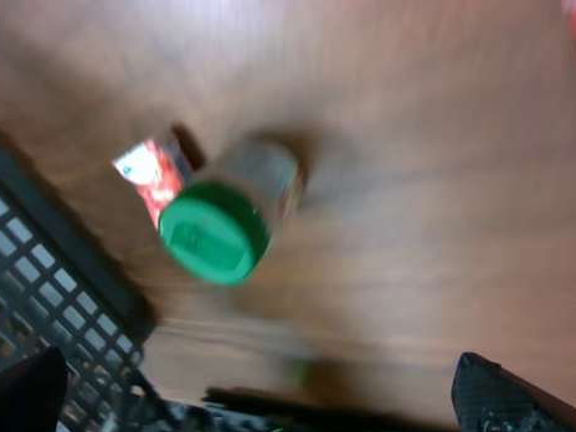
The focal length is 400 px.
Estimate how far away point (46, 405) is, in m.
0.086
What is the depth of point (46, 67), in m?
0.330
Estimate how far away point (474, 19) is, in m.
0.187
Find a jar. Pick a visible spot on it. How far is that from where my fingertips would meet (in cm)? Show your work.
Where the fingertips would meet: pixel (258, 369), depth ≈ 9.5 cm
Jar: pixel (220, 222), depth ≈ 22.0 cm
Forward = object depth - fingertip depth = 22.0 - 9.5 = 12.5 cm
Right of the fingertips ≈ -2.1 cm
Down from the fingertips ≈ -3.4 cm
Distance = √(forward² + right² + down²) = √(12.5² + (-2.1)² + (-3.4)²) = 13.1 cm
